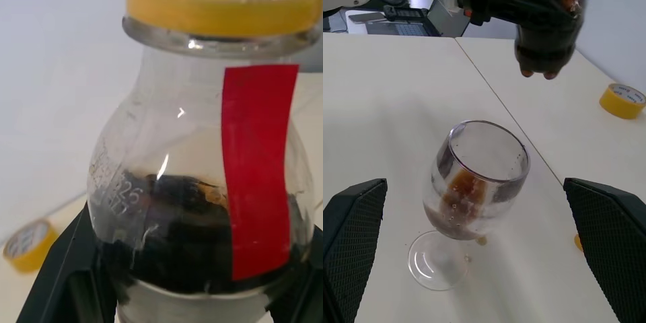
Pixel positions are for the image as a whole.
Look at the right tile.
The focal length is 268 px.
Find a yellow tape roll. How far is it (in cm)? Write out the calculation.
Pixel: (622, 100)
Edges: (605, 90), (641, 112)
Apparent size = √((641 - 605)² + (112 - 90)²) = 42 px
Actual size ≈ 8.4 cm
Distance = focal length × actual size / apparent size = 268 × 8.4 / 42 = 53.6 cm
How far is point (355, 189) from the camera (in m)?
0.09
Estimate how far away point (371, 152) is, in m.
0.39
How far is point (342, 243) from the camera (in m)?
0.06
